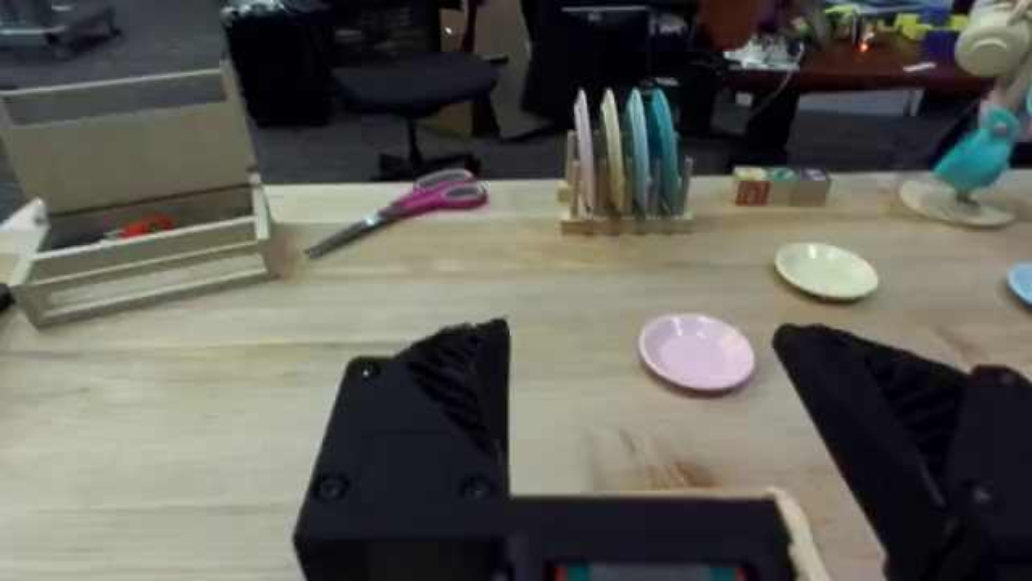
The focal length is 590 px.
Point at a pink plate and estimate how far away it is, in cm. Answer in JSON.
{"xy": [697, 352], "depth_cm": 42.5}
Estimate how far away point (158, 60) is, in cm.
353.1
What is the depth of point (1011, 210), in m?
0.598
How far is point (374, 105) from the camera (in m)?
1.855
